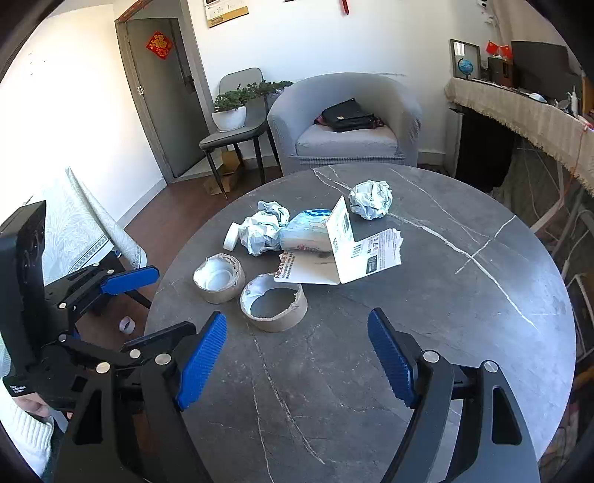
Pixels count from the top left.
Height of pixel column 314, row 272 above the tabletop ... 2 cm.
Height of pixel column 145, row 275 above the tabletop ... 5 cm.
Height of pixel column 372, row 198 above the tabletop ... 3 cm.
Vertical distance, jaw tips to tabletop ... 5 cm.
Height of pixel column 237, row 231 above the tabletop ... 2 cm.
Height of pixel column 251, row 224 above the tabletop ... 3 cm.
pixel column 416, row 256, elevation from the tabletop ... 0 cm.
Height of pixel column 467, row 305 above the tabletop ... 0 cm.
